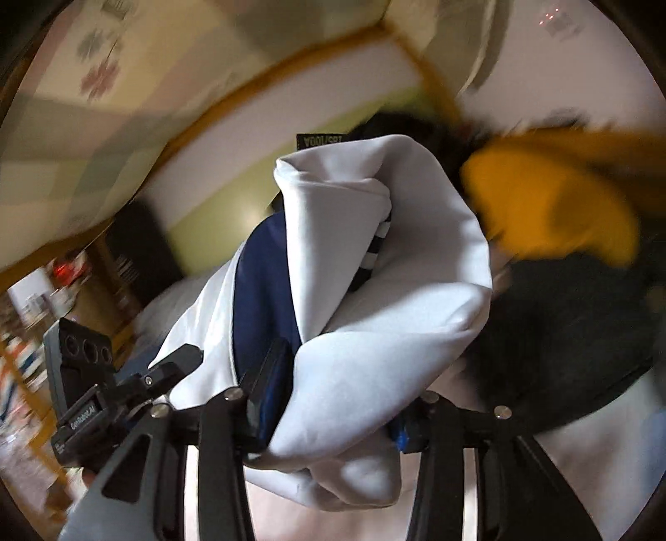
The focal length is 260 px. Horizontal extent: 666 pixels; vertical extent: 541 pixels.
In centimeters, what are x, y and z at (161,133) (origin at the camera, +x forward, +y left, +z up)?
(71.0, 66.6, 57.8)

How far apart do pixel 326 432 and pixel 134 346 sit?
5.433 ft

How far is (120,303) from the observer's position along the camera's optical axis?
3.967ft

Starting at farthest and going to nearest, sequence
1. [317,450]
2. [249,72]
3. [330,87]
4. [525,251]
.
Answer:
[330,87], [249,72], [525,251], [317,450]

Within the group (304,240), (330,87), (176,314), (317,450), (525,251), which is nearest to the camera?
(317,450)

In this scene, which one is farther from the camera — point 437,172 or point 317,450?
point 437,172

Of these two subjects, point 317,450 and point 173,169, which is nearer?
point 317,450

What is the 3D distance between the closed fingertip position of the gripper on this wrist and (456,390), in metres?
0.274

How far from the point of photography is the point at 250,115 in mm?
921

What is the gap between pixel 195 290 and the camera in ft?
3.544

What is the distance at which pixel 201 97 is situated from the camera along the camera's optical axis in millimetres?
646

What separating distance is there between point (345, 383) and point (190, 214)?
4.265ft

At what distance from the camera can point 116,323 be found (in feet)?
3.739

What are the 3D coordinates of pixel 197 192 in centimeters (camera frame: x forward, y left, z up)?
(106.5, 65.0, 42.8)

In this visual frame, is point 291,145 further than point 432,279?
Yes

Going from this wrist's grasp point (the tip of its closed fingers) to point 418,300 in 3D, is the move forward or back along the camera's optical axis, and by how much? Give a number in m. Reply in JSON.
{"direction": "back", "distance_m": 0.031}

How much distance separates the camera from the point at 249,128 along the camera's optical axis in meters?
0.947

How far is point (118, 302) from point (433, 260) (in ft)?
5.816

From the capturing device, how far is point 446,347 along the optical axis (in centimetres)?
8.2

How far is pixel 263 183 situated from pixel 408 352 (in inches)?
43.59

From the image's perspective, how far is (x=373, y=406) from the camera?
0.072 meters

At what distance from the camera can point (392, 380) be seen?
0.077m

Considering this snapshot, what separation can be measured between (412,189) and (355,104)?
105.4 cm

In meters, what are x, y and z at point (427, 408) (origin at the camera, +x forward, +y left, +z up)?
(0.073, -0.032, -0.042)

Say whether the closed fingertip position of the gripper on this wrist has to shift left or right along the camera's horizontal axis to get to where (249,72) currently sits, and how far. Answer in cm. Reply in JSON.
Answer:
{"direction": "left", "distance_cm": 29.6}

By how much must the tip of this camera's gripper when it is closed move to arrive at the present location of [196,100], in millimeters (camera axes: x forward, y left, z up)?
(512, 480, 680)

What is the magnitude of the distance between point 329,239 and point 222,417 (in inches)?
2.81
